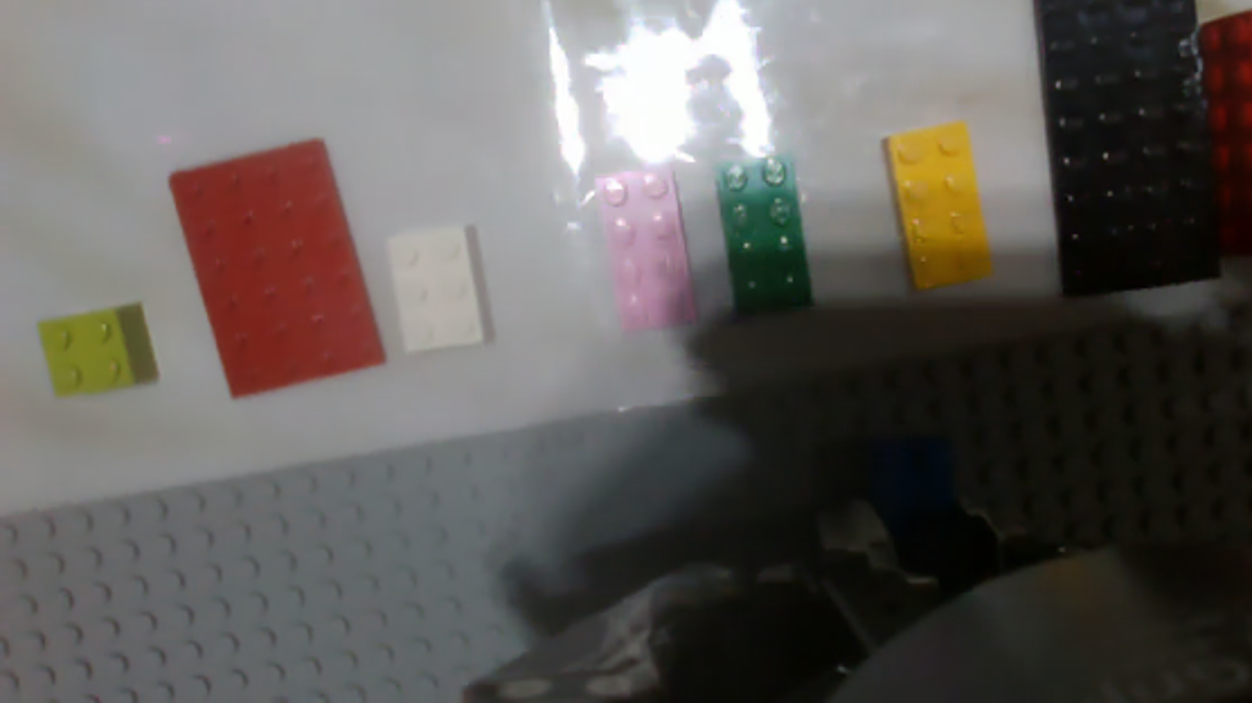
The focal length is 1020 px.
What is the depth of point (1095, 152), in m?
0.210
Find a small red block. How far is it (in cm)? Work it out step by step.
Position in the image: (257, 203)
Edge pixels: (245, 157), (309, 378)
Apparent size = √((309 - 245)² + (378 - 157)²) = 230 px
Physical size ≈ 4.6 cm
Distance = focal length · physical size / apparent size = 1020 · 4.6 / 230 = 20.4 cm
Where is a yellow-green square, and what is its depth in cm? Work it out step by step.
Position in the image: (97, 343)
Edge pixels: (90, 313), (106, 391)
Apparent size = √((106 - 90)² + (391 - 313)²) = 80 px
Physical size ≈ 1.6 cm
Distance = focal length · physical size / apparent size = 1020 · 1.6 / 80 = 20.4 cm
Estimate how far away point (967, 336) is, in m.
0.215
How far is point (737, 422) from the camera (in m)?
0.216
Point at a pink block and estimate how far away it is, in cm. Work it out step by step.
Position in the image: (647, 260)
Edge pixels: (633, 171), (659, 324)
Apparent size = √((659 - 633)² + (324 - 171)²) = 155 px
Physical size ≈ 3.1 cm
Distance = focal length · physical size / apparent size = 1020 · 3.1 / 155 = 20.4 cm
